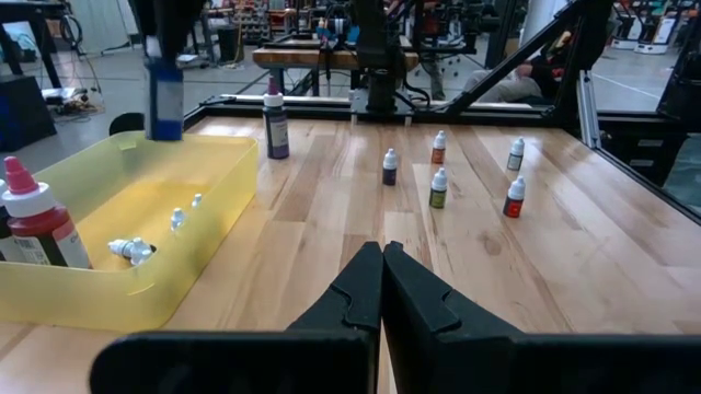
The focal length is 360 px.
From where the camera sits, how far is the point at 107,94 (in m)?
3.639

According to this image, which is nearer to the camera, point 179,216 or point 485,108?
point 179,216

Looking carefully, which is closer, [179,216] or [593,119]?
[179,216]

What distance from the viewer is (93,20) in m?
4.247

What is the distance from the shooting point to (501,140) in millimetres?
657

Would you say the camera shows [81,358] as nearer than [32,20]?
Yes

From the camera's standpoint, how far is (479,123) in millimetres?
743

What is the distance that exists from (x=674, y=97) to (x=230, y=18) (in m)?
5.113

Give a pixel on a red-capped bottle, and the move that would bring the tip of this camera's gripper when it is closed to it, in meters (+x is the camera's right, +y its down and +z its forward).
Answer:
[37, 224], offset (-0.245, -0.001, 0.152)

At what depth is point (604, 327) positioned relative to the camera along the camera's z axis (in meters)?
0.273

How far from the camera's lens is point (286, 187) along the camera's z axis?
0.477 meters

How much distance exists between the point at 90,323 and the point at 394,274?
0.927ft

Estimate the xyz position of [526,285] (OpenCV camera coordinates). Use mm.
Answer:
(153, 75, 313)

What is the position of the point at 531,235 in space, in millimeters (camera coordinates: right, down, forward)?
(194, 38, 383)

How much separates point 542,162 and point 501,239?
0.266m

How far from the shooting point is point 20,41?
11.432ft

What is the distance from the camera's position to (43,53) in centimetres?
344.9

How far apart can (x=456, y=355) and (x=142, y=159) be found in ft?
1.693
